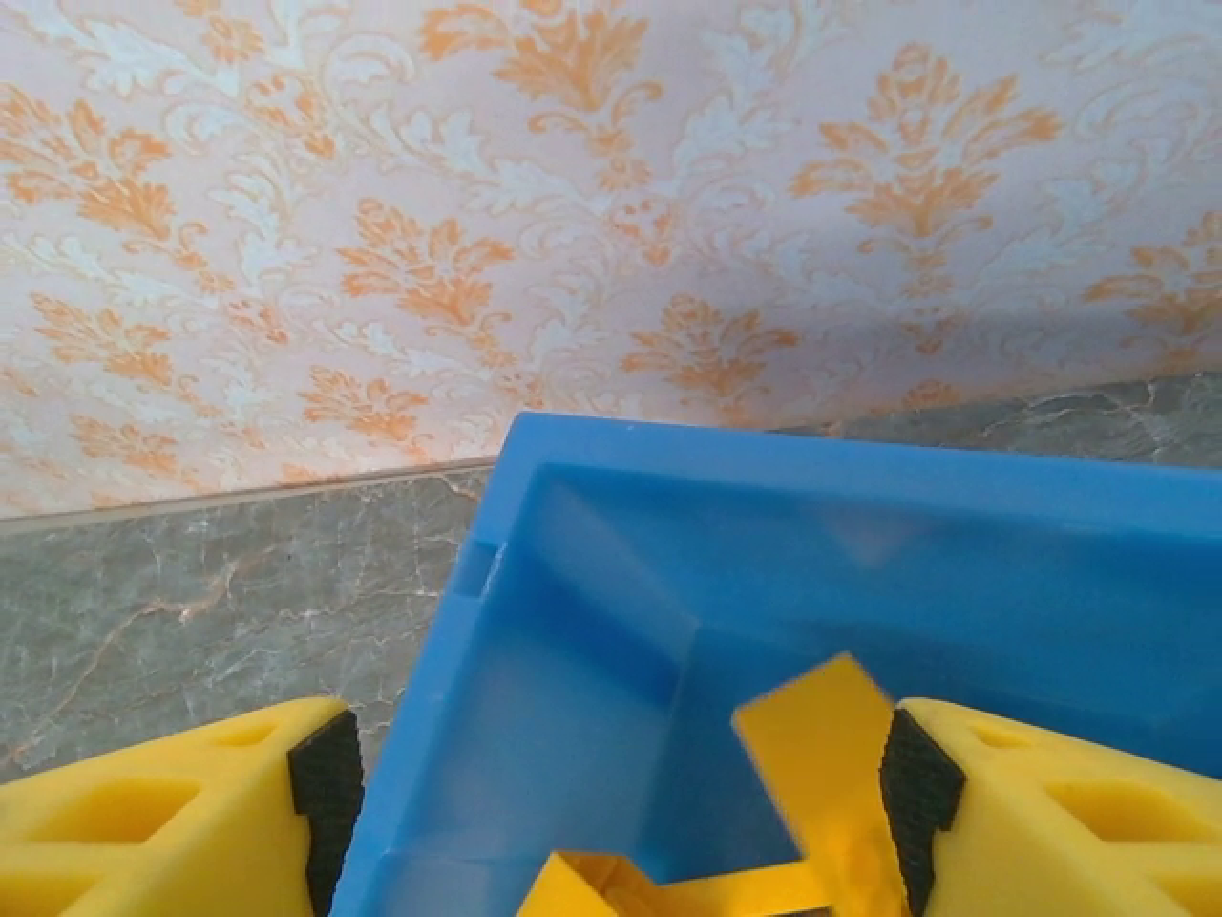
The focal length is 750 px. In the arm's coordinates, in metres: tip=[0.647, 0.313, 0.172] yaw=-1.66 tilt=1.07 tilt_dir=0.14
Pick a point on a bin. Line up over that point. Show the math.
Bin: at (764, 459)
Spot straight below the gripper: (821, 838)
Offset right in the image ≈ 0.017 m, after correcting for the viewing angle (in raw pixels, the point is left of the landing spot)
Offset up in the image ≈ 0.053 m
Image right, in the arm's axes = (cos(yaw), sin(yaw)) = (cos(-1.66), sin(-1.66)) = (-0.089, -0.996)
Image up, in the arm's axes = (-sin(yaw), cos(yaw)) = (0.996, -0.089)
Move = offset right × image right + offset up × image up = 0.017 × (-0.089, -0.996) + 0.053 × (0.996, -0.089) = (0.051, -0.022) m
Target = tip + move = (0.647, 0.313) + (0.051, -0.022) = (0.698, 0.291) m
Length of the move = √(0.051² + (-0.022)²) = 0.056 m
Lined up before the move (within 0.02 m)? 0.056 ≥ 0.02, so no
